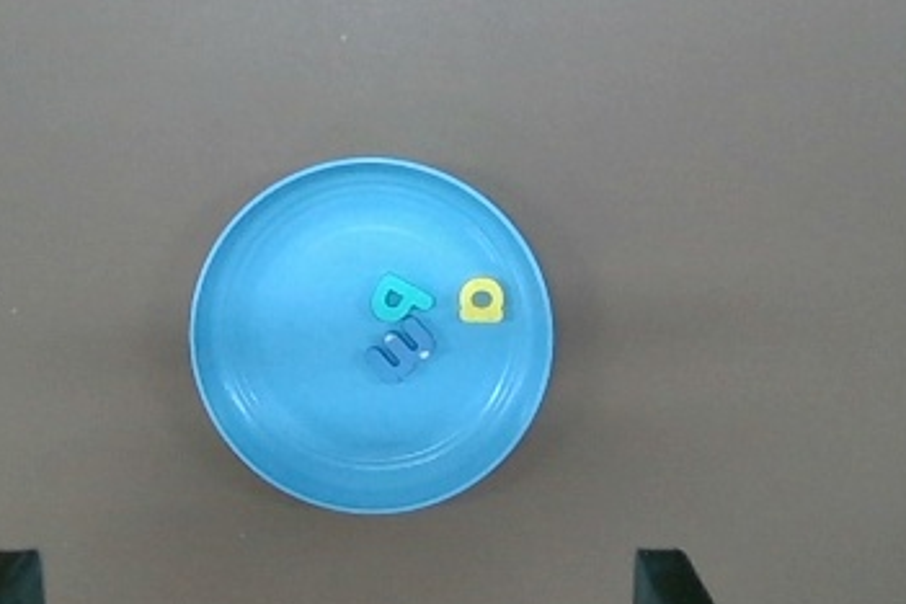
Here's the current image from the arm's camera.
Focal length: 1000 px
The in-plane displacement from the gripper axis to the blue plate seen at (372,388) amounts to 0.009 meters to the left and 0.082 meters down.
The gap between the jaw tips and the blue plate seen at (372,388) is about 0.405 meters.
